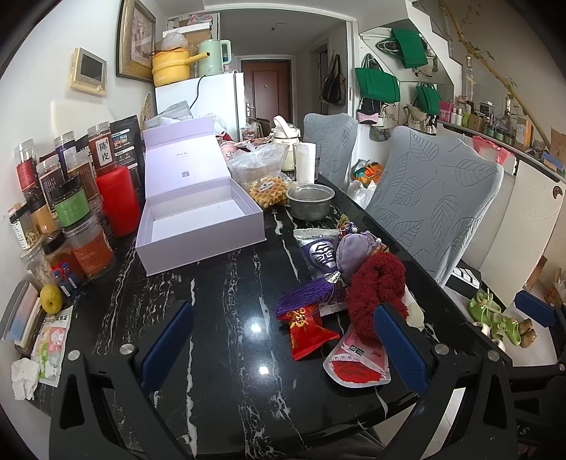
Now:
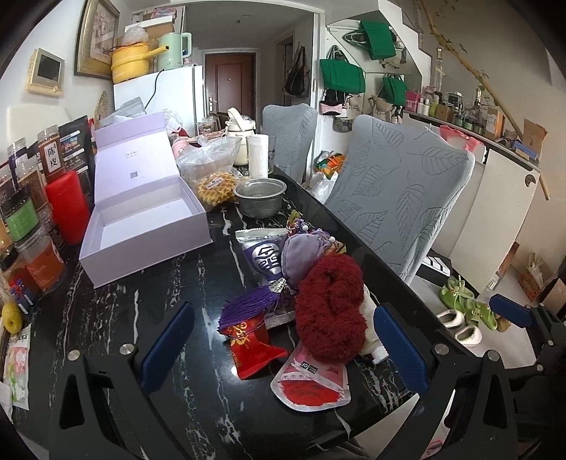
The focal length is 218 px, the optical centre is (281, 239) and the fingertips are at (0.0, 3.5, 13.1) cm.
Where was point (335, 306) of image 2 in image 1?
[382, 296]
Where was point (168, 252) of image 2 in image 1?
[224, 246]
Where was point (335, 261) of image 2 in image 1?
[383, 258]
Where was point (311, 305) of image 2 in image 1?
[363, 293]
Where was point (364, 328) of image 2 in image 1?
[406, 315]
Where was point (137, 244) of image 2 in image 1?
[193, 238]
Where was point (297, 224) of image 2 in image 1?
[347, 226]
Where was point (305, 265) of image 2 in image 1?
[357, 261]
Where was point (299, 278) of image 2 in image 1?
[351, 272]
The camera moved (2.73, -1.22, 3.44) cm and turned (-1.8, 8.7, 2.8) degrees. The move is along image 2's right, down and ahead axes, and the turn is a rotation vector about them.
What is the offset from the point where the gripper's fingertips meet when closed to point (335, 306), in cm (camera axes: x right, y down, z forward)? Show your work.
Match in image 1: (382, 296)
Lens distortion: too large to triangulate
Estimated depth ≈ 18.2 cm
Right of the camera ≈ 4.7 cm
Down from the camera ≈ 5.9 cm
Offset = (right, down, depth) - fingertips = (4.7, 5.9, 18.2) - (0.0, 3.5, 13.1) = (4.7, 2.4, 5.1) cm
If I closed now, would that point be between the fingertips? no
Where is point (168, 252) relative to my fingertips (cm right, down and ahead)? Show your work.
Match in image 1: (224, 246)
Lens distortion: too large to triangulate
Estimated depth ≈ 30.4 cm
Right of the camera ≈ -17.4 cm
Down from the camera ≈ 1.9 cm
Offset = (right, down, depth) - fingertips = (-17.4, 1.9, 30.4) - (0.0, 3.5, 13.1) = (-17.4, -1.6, 17.3) cm
If I closed now, would that point be between the fingertips? no
